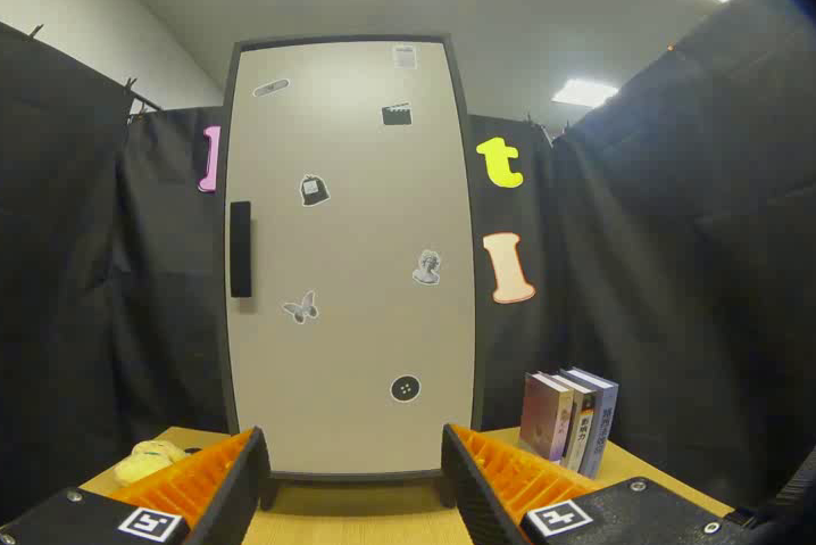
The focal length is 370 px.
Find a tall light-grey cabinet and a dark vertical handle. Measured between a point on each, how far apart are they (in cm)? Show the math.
Tall light-grey cabinet: at (350, 262), depth ~ 49.6 cm
Dark vertical handle: at (241, 249), depth ~ 47.5 cm
Offset across the image ~ 14.5 cm
Depth offset = 49.6 - 47.5 = 2.1 cm
Straight-line distance = sqrt(offset across the image**2 + depth offset**2) = sqrt(14.5**2 + 2.1**2) = 14.7 cm
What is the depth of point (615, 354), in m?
0.930
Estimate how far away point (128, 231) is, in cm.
111.0
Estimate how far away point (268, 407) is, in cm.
49.6
